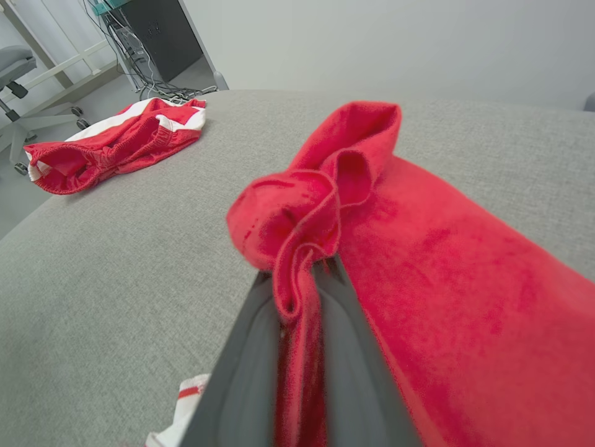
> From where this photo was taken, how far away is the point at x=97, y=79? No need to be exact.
Around 99 inches.
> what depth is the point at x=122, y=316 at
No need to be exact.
Maybe 9 inches.
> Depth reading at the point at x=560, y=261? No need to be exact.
The point at x=560, y=261 sits about 6 inches away.
